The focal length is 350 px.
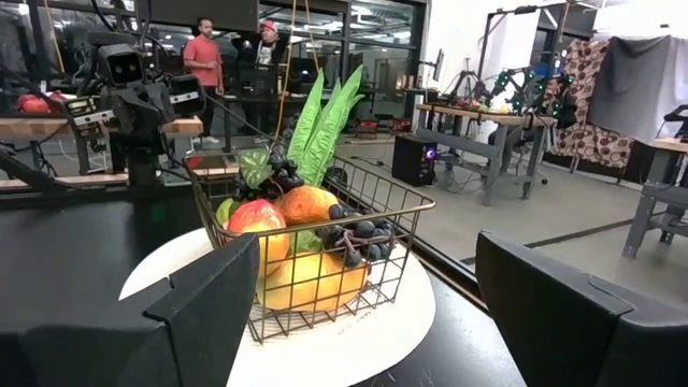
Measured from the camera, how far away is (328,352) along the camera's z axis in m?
0.32

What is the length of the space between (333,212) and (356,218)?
5.1 centimetres

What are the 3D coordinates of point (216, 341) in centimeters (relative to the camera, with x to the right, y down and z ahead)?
(-2.7, 3.3, 7.6)

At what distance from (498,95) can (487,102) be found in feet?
0.43

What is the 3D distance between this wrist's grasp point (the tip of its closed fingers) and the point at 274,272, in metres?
0.23

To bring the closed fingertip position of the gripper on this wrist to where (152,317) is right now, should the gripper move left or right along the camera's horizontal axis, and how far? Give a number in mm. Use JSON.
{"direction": "left", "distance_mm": 43}

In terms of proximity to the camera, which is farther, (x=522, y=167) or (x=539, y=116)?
(x=522, y=167)

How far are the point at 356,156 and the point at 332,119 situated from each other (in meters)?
3.85

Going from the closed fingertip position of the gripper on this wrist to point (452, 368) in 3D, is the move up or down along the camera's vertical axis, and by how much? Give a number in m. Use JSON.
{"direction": "down", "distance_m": 0.138}

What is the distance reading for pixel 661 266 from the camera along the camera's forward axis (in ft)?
7.58

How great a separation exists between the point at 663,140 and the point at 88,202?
3008 millimetres

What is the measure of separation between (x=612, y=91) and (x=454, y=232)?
108.88 inches

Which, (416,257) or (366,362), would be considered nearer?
(366,362)

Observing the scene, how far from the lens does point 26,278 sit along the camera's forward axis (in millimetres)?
394

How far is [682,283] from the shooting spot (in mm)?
2131

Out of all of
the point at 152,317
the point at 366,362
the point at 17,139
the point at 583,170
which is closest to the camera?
the point at 152,317

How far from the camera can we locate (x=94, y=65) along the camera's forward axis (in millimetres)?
510

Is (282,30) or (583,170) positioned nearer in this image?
(282,30)

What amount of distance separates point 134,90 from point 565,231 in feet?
10.35

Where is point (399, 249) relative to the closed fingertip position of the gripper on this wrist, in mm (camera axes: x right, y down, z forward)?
(75, 67, 411)

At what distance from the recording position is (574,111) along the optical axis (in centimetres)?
432.1

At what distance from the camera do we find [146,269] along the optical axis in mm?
426

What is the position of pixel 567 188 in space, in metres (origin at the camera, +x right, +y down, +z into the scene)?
(2.550, -0.041, 3.916)

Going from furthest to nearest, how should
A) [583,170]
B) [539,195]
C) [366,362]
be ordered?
[583,170]
[539,195]
[366,362]

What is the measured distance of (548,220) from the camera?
297.9cm

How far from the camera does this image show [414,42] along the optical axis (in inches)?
192.21

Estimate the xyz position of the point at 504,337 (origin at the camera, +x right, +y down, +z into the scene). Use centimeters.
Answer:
(4.3, 3.8, 9.0)
